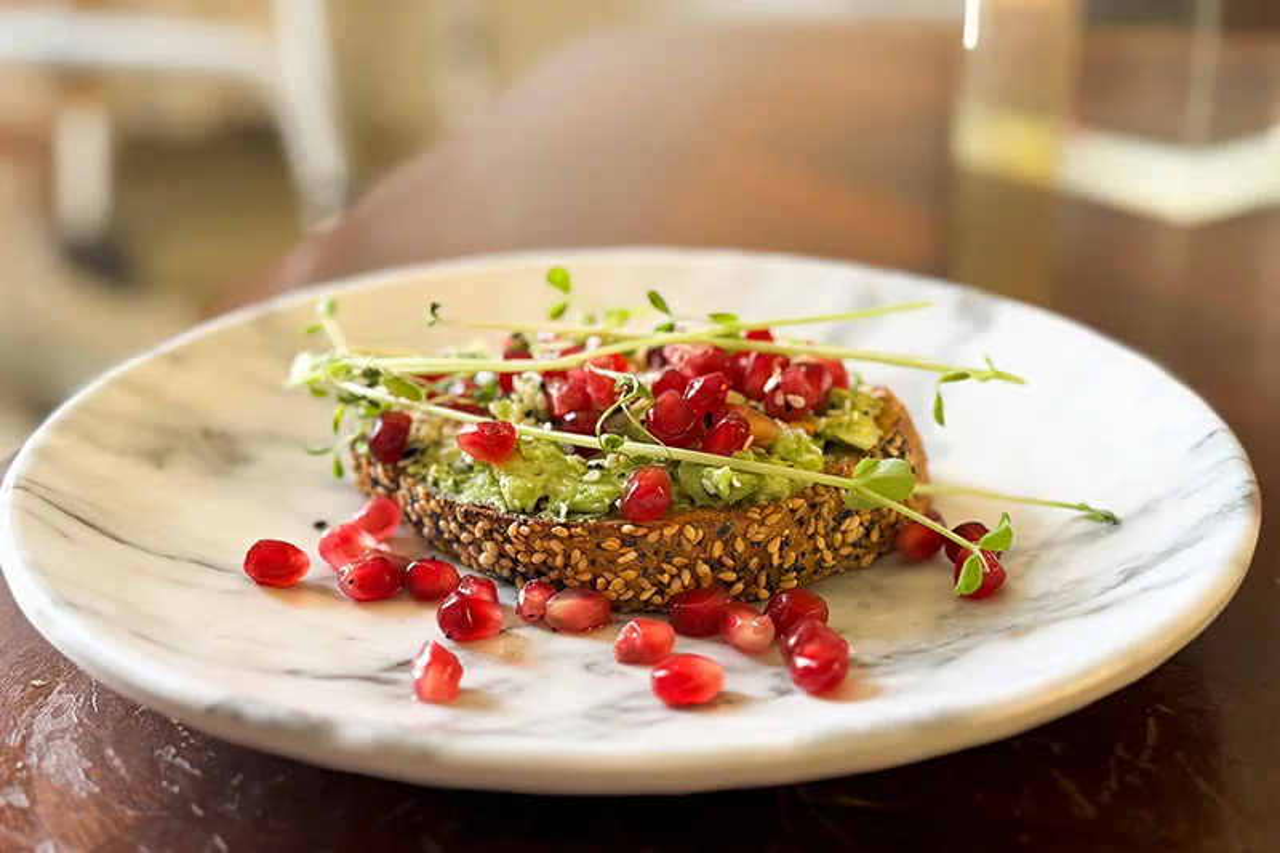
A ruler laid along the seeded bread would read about 115 mm.
